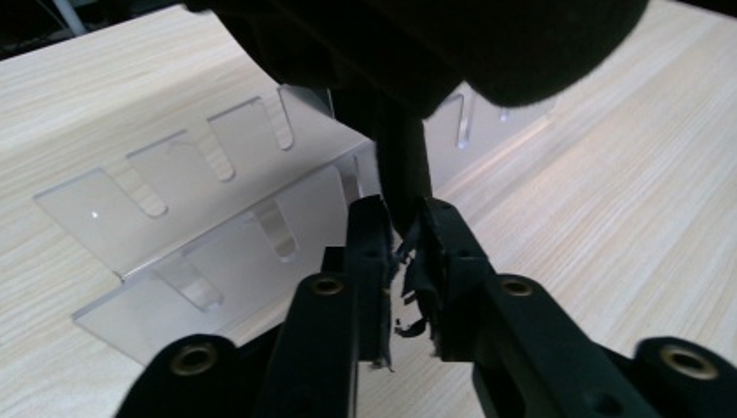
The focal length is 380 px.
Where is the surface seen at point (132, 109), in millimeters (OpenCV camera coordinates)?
(-187, -79, 299)

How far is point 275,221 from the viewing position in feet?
0.503

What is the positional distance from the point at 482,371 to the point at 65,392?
191 millimetres

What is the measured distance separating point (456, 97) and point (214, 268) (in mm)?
136

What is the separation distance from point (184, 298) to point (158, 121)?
0.665ft

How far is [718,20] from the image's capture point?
0.373 metres

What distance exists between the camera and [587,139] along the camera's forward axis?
26.8cm

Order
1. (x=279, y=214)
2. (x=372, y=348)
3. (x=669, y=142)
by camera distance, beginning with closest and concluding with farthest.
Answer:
(x=372, y=348)
(x=279, y=214)
(x=669, y=142)

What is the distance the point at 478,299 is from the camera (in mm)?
78

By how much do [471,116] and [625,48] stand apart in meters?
0.241

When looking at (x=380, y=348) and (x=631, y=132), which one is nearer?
(x=380, y=348)

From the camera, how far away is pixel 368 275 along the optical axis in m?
0.080

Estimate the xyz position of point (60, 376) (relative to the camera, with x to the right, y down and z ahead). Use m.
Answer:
(-0.143, 0.078, 0.174)

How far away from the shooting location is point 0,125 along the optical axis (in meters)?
0.289

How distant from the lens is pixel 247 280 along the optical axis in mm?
169

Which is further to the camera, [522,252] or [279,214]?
[522,252]

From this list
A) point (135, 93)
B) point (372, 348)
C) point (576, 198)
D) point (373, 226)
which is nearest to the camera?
point (372, 348)

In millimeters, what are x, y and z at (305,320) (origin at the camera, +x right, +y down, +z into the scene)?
(-10, 19, 63)

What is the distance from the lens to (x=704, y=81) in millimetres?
309

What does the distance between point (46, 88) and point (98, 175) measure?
0.242 m

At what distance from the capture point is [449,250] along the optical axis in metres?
0.081

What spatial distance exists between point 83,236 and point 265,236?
0.288 feet

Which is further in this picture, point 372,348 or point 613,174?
point 613,174
